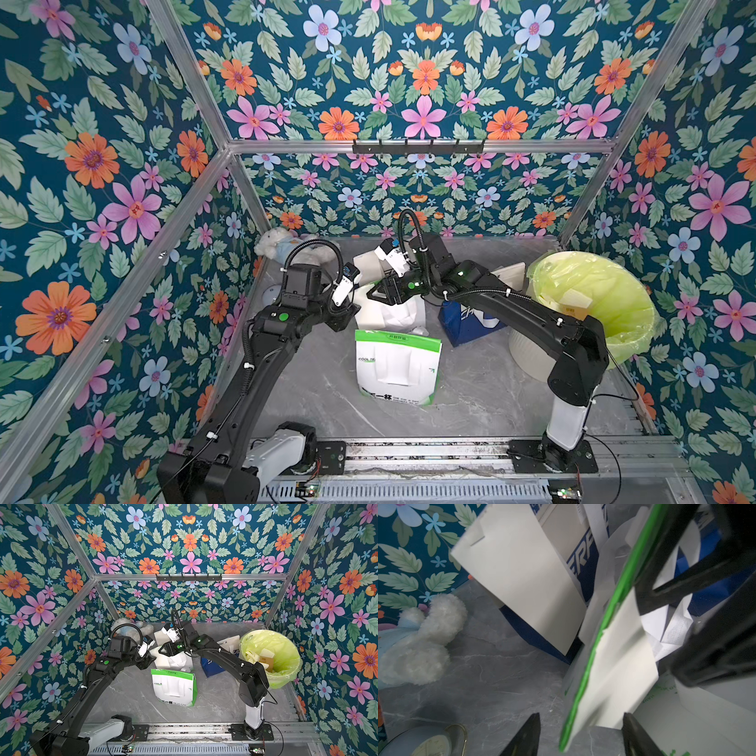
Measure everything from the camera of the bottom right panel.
### For the fingertips to meet the clock at (428, 750), what sideways, vertical and forward/back shift is required, in metres? Roughly is fine.
0.26 metres left, then 0.19 metres down, then 0.08 metres forward

